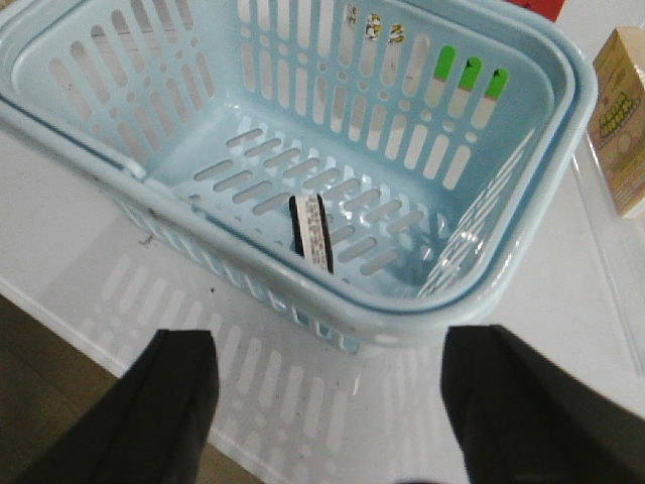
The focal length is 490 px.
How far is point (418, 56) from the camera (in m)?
0.36
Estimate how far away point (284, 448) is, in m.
0.36
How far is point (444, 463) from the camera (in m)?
0.35
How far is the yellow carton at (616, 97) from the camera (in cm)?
43.9
